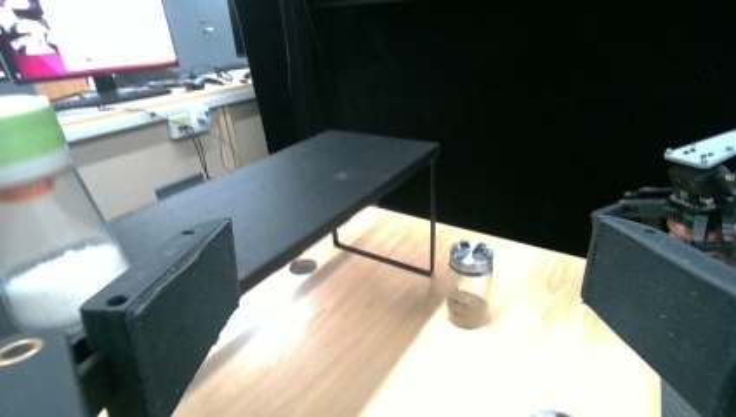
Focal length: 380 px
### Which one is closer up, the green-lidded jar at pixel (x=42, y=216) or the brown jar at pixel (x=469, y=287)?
the green-lidded jar

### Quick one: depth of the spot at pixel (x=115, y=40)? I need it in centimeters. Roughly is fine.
167 cm

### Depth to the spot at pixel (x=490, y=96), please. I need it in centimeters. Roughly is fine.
117 cm

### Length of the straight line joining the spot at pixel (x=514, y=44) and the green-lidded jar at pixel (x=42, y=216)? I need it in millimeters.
1148 mm

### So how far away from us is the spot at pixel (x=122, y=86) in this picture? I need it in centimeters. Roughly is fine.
185 cm

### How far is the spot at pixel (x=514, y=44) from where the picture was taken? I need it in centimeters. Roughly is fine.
107 cm

